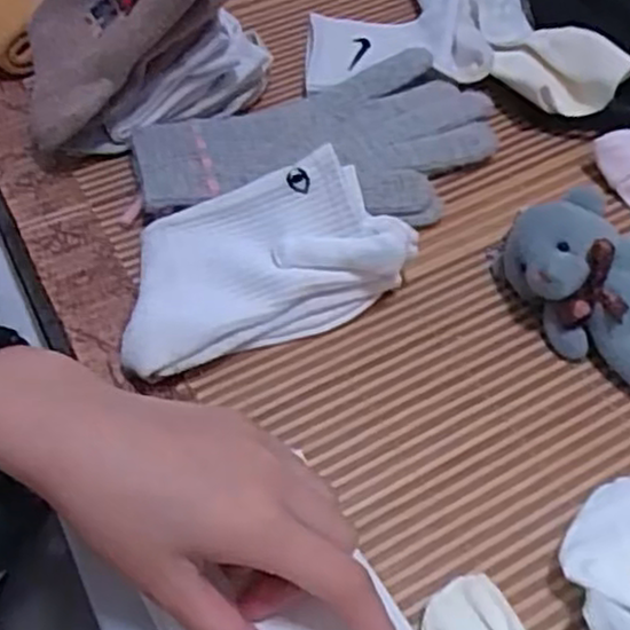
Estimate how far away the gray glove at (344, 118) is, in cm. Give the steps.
Endpoints: (145, 212), (494, 110)
Physical size ≈ 21.8 cm
Size in the image = √((494 − 145)² + (212 − 110)²) = 364 px
Focal length ≈ 820 px
Distance from the camera = focal length × physical size / size in the image = 820 × 21.8 / 364 = 49.1 cm
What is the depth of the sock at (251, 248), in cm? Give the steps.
Endpoints: (120, 364), (415, 231)
Physical size ≈ 16.8 cm
Size in the image = √((415 − 120)² + (364 − 231)²) = 324 px
Distance from the camera = focal length × physical size / size in the image = 820 × 16.8 / 324 = 42.5 cm
